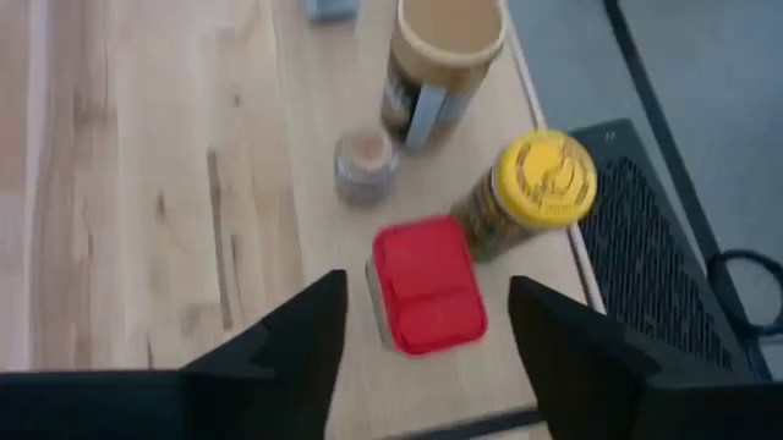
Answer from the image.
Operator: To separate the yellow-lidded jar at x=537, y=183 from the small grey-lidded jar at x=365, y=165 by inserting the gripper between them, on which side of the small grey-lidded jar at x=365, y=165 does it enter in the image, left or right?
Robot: right
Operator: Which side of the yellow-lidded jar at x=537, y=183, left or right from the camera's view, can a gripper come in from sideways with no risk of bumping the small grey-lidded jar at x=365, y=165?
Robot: right
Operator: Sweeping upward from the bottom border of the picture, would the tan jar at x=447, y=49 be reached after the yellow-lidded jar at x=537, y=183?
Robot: yes
